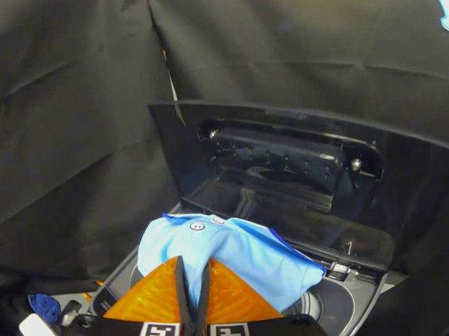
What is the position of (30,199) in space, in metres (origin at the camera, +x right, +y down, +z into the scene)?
(-0.614, 0.116, 0.563)

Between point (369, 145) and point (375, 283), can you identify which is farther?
point (375, 283)

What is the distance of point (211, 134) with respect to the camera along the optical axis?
245 millimetres

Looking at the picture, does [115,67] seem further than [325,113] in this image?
Yes

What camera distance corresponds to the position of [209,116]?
0.232m

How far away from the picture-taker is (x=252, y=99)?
729 millimetres

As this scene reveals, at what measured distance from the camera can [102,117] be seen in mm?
652

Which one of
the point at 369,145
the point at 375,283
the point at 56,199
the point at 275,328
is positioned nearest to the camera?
the point at 275,328

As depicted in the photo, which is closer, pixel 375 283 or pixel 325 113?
pixel 325 113

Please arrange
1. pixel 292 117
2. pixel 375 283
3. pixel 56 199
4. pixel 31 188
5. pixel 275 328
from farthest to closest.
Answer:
pixel 56 199, pixel 31 188, pixel 375 283, pixel 292 117, pixel 275 328

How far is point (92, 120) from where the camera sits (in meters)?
0.635

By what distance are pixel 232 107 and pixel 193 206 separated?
230 mm

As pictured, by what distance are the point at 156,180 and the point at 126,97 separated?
361 mm

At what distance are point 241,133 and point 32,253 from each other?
0.919 m

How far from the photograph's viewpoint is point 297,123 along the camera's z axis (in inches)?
7.34

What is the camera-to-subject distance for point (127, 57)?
62.1 cm

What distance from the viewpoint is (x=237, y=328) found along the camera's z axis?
0.064 m

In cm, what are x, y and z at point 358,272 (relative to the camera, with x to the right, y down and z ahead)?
(19.5, 16.6, 26.3)

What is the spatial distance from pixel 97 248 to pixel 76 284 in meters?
0.310

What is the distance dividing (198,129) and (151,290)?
196mm

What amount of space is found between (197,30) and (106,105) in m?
0.395

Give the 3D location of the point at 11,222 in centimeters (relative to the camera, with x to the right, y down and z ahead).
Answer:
(-69.7, 21.1, 52.3)

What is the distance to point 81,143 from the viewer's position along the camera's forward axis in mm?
636
